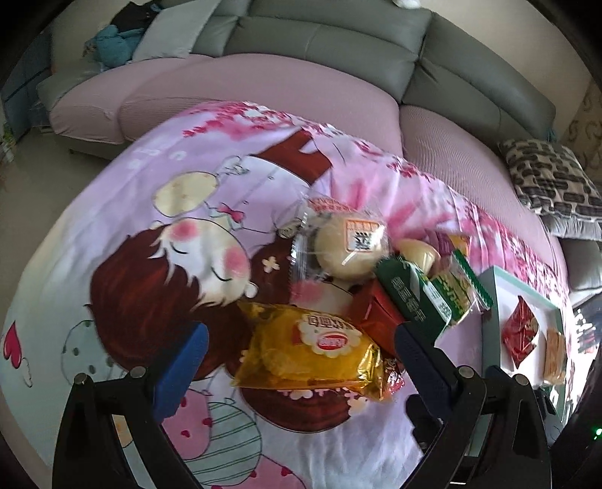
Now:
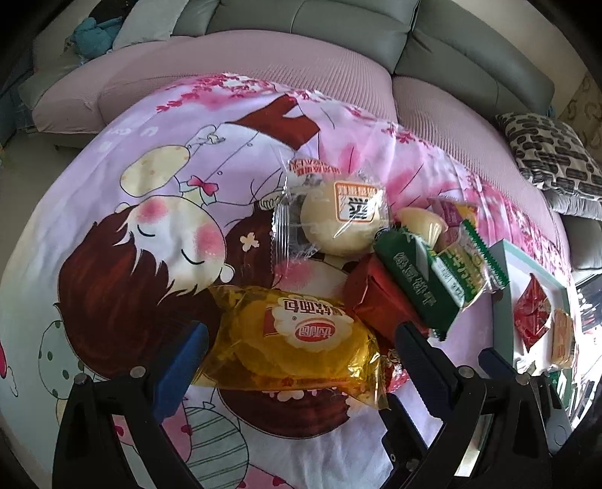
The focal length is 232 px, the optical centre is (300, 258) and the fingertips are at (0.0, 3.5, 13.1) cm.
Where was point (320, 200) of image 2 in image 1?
[333, 233]
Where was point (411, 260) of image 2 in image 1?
[405, 284]
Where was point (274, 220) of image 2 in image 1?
[294, 248]
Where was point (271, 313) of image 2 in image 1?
[298, 327]
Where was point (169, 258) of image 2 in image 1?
[200, 274]
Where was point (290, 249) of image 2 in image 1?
[306, 272]
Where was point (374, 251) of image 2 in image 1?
[375, 276]
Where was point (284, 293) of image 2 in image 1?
[303, 308]
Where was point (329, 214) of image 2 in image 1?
[340, 245]
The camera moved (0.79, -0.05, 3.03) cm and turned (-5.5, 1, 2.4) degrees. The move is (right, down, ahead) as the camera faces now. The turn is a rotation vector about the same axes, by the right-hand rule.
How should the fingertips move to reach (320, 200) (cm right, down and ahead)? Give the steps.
Match in image 1: (333, 233)
Lens distortion: small
Without the rotation = (333, 233) rotated by (5.5, -1, -2.4) degrees = (328, 209)
Disparity in y = 209 − 200 = 9 px, too small to triangulate
Estimated depth ≈ 13.4 cm
Right of the camera ≈ 1.2 cm
Down from the camera ≈ -3.5 cm
Offset = (right, down, depth) − fingertips = (1.2, -3.5, 13.4) − (0.0, 3.5, 13.1) = (1.2, -7.0, 0.3) cm
Between the fingers? no
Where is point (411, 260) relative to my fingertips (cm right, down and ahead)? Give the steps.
Match in image 1: (405, 284)
Lens distortion: too large to triangulate
Estimated depth ≈ 12.9 cm
Right of the camera ≈ 6.7 cm
Down from the camera ≈ 0.1 cm
Offset = (right, down, depth) − fingertips = (6.7, 0.1, 12.9) − (0.0, 3.5, 13.1) = (6.7, -3.4, -0.2) cm
Between the fingers? no
